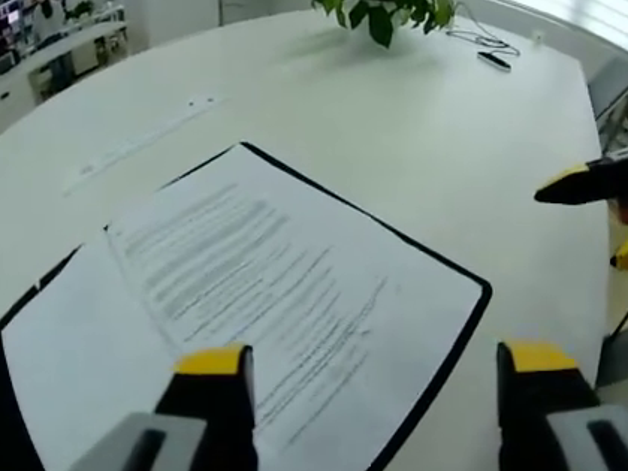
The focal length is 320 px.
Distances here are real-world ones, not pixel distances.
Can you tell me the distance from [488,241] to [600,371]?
170 millimetres

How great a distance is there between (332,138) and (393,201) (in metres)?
0.13

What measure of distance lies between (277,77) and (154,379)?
52.3 centimetres

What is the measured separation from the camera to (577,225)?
0.875 ft

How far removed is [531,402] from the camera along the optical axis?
0.06 m

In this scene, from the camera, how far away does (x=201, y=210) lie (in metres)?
0.29

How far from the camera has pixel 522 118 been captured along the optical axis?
0.44 m

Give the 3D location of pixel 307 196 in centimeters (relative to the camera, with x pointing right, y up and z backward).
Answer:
(-0.7, 3.6, -29.5)

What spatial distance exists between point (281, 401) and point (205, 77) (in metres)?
0.59

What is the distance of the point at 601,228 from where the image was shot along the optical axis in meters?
0.26

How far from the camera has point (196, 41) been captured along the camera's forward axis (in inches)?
31.04

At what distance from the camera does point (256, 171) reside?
32.5 centimetres

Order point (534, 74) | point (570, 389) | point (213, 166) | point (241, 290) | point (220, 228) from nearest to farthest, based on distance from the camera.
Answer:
point (570, 389)
point (241, 290)
point (220, 228)
point (213, 166)
point (534, 74)

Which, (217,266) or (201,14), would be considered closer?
(217,266)

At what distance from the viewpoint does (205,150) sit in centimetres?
36.9

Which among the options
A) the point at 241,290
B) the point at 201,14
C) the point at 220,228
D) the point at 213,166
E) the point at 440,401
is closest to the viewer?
the point at 440,401

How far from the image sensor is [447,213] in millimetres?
288

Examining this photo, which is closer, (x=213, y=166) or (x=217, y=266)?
(x=217, y=266)

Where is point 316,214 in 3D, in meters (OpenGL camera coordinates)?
(0.002, 0.018, -0.278)

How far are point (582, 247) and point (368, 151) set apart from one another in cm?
27.3

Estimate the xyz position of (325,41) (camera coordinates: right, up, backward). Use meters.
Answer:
(0.010, 0.508, -0.719)

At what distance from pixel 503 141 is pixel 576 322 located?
0.962 ft
